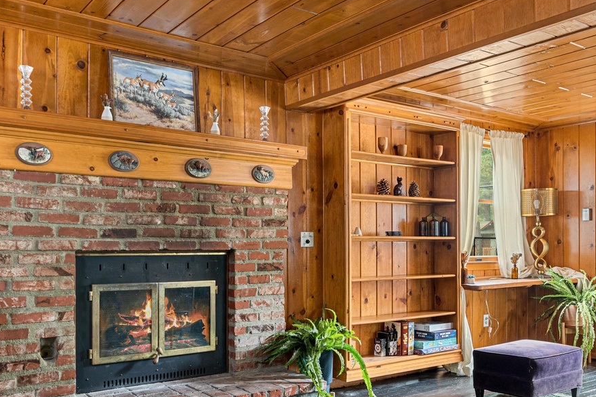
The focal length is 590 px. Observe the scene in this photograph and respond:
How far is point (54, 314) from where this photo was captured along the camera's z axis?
349 cm

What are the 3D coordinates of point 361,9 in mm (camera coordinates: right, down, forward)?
(372, -1082, 3419)

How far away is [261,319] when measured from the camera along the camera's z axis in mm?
4263

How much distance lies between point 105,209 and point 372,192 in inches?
93.4

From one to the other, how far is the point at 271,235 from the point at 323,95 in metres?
1.11

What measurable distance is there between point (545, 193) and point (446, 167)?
4.13ft

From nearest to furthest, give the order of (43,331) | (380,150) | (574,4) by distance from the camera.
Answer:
(574,4), (43,331), (380,150)

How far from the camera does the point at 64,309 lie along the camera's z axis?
11.6 ft

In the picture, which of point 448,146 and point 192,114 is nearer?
point 192,114

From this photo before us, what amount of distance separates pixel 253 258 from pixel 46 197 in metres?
1.43

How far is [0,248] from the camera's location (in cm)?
336

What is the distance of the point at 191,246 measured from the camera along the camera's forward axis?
402 centimetres

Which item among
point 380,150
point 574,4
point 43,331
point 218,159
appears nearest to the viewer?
point 574,4

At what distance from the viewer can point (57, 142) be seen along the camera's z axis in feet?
11.7

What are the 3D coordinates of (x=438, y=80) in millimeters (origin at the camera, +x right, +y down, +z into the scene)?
(1069, -888, 4403)

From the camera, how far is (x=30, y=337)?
340 centimetres

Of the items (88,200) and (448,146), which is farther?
(448,146)

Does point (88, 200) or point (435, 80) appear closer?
point (88, 200)

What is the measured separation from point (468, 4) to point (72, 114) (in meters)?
2.48

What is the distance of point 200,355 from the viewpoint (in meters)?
4.09

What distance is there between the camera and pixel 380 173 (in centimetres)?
527

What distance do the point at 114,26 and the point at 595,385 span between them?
4565 mm

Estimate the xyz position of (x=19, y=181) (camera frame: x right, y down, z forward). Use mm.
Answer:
(-1567, -89, 3446)
